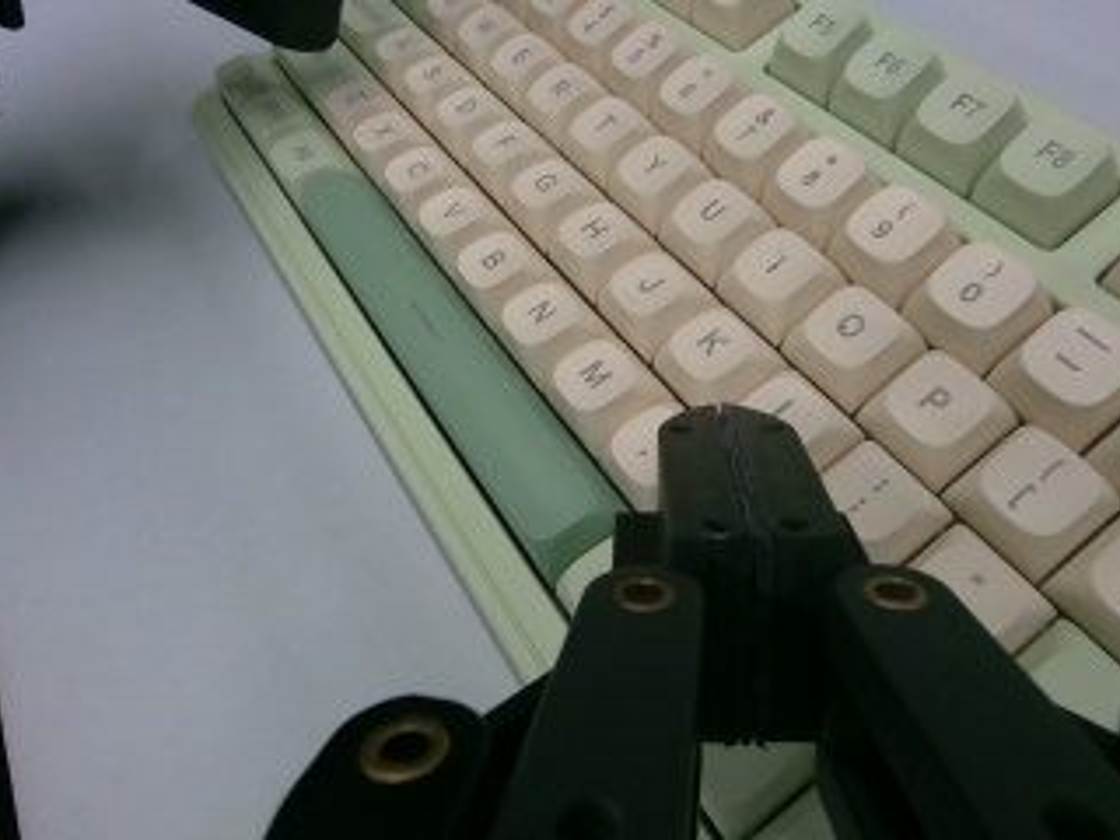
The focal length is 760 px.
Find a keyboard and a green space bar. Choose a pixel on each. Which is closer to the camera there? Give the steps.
Keyboard: at (621, 211), depth ≈ 15.9 cm
Green space bar: at (554, 498), depth ≈ 12.6 cm
Comparison: 12.6 < 15.9
Closer: green space bar
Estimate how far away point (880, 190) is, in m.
0.136
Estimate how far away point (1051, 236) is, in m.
0.130
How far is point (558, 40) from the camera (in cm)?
18.7
